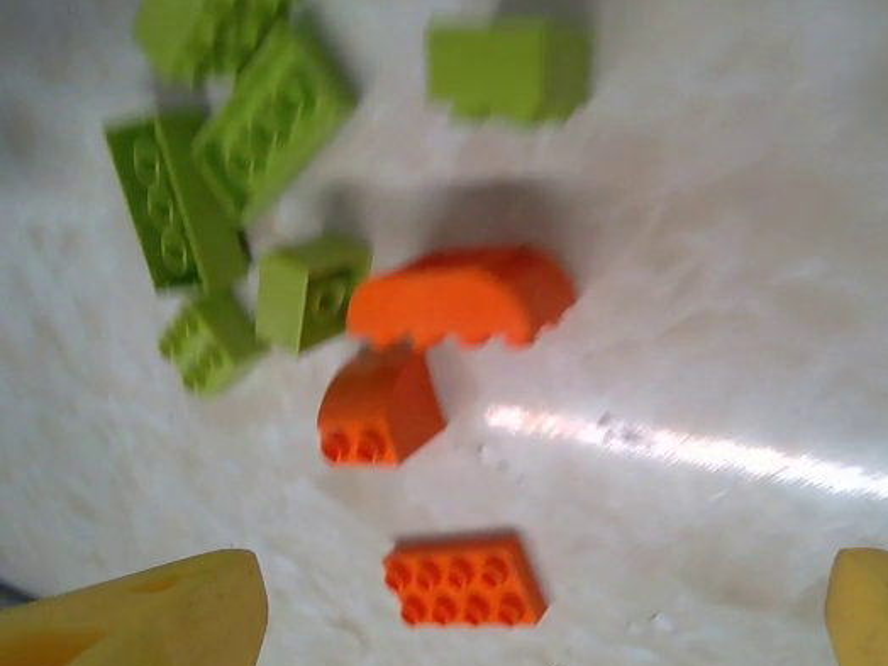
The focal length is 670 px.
gap fingertips the orange hollow-bottomed brick at (449, 582) (cm): 17
